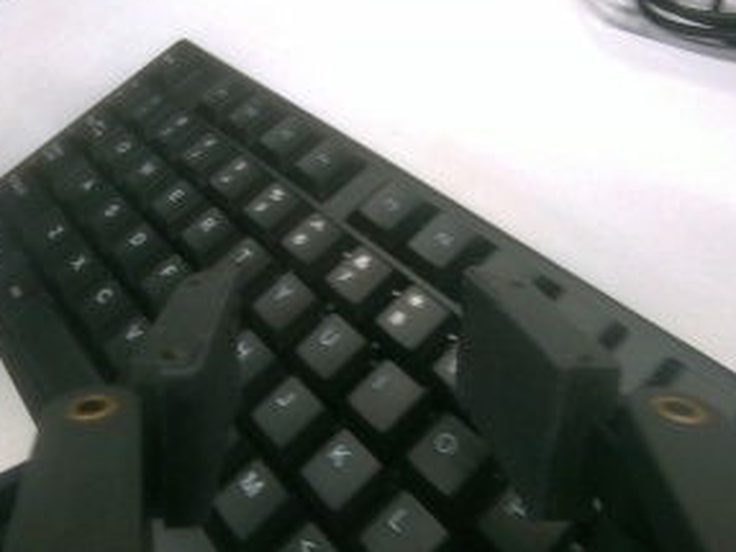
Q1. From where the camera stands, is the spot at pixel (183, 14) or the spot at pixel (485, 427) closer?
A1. the spot at pixel (485, 427)

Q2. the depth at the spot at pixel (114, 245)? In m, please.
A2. 0.171 meters

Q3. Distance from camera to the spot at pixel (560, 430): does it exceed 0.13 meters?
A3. no

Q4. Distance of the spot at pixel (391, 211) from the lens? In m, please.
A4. 0.157 meters

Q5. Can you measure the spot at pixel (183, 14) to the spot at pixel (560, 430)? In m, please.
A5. 0.279 meters

